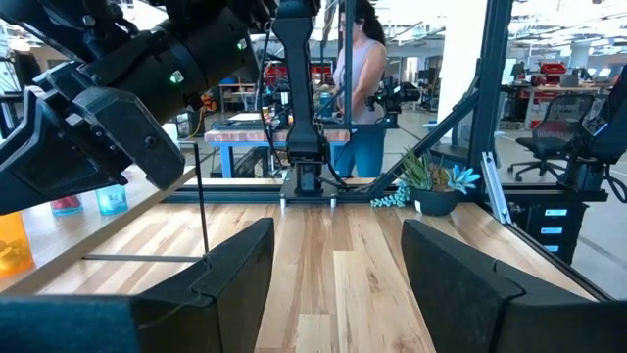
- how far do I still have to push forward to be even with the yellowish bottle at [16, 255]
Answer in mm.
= 75
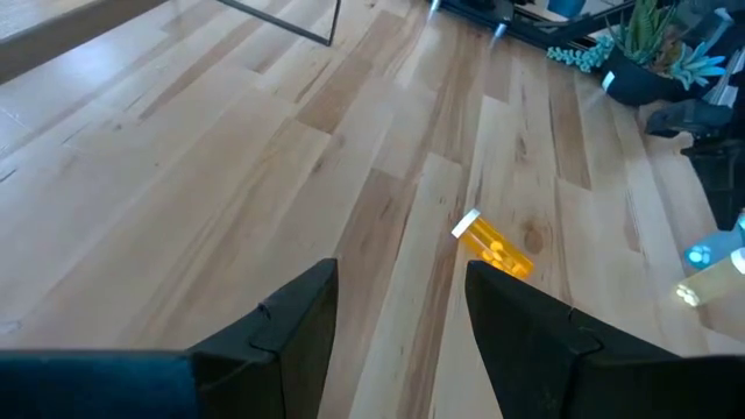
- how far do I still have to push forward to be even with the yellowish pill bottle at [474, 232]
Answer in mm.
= 179
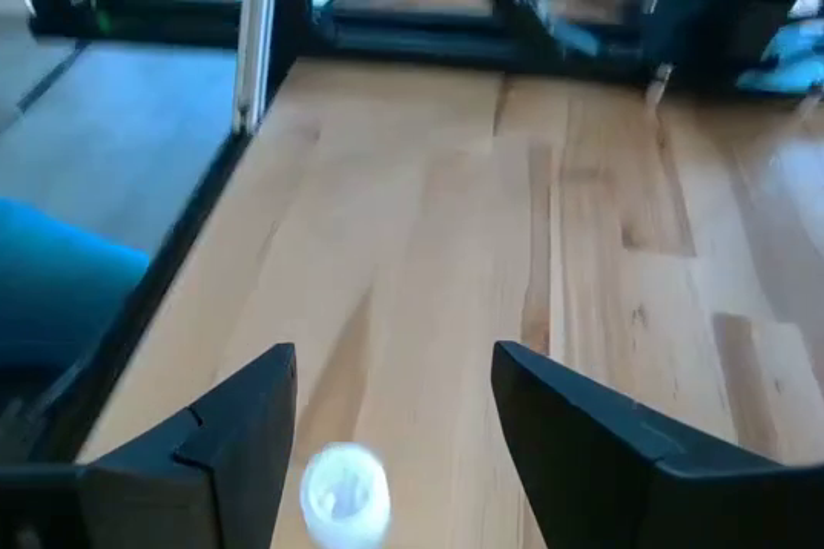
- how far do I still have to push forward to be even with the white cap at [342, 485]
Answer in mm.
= 42
